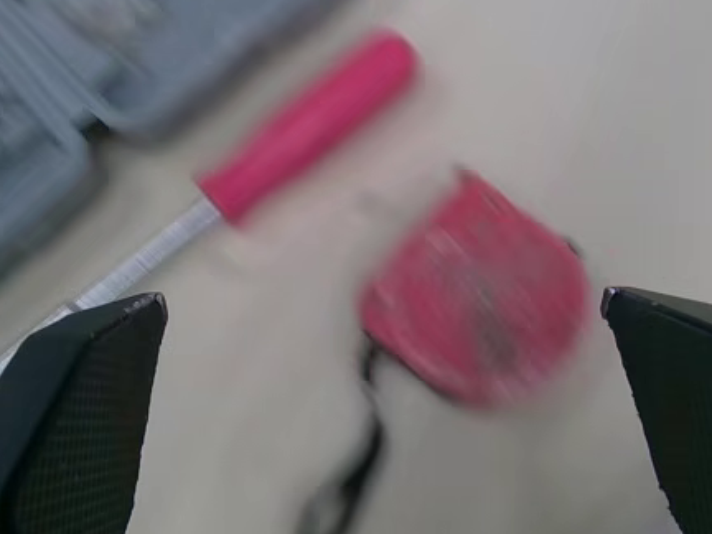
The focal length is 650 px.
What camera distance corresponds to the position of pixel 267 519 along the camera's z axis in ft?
0.57

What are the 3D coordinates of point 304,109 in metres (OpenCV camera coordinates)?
(-0.018, -0.054, 0.220)

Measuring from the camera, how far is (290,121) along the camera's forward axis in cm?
21.9

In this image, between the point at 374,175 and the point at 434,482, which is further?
the point at 374,175

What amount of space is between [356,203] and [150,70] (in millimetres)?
100

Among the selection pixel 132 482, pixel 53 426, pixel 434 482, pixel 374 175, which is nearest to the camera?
pixel 53 426

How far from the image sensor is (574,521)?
16.4 centimetres

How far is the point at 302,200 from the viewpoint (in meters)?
0.21

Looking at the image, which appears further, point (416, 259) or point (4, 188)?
point (4, 188)

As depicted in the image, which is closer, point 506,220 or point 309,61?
point 506,220

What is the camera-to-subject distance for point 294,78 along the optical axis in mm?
235

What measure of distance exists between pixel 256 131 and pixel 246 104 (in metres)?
0.02

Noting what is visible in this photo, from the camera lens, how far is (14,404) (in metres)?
0.06

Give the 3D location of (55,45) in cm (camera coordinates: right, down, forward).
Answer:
(-12.1, -8.9, 24.9)

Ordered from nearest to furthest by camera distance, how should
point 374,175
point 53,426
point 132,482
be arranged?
point 53,426
point 132,482
point 374,175

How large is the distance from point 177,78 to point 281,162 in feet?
0.19

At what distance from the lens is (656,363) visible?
0.09 meters

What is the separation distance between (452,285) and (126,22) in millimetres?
170

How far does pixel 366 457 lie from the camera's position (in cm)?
18.1

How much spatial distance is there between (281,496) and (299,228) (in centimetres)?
8.3

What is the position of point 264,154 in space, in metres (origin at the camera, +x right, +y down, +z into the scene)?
(-0.031, -0.038, 0.216)

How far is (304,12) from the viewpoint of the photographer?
24.6 cm

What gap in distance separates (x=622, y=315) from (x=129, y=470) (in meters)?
0.07
